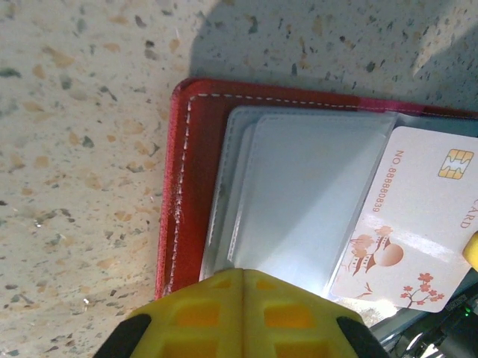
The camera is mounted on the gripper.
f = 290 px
The pale pink card located at 414,224 is at a depth of 11.4 cm.
In the tool frame, the up-or-down offset from the tool line to the pale pink card located at 414,224 is 0.5 cm up.
Measured against the claw, the pale pink card located at 414,224 lies right.
